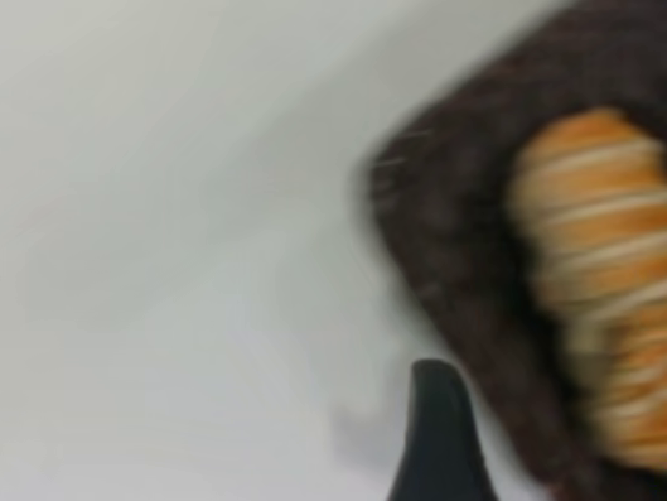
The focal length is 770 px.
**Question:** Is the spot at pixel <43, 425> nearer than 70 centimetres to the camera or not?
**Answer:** Yep.

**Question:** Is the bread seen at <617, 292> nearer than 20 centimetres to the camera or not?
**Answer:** Nope.

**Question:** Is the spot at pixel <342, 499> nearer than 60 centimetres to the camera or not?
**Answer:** Yep.

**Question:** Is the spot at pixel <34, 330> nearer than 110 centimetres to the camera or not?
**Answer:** Yep.

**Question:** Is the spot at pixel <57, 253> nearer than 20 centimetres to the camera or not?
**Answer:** Nope.

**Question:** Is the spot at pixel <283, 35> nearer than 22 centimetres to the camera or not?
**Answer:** Nope.

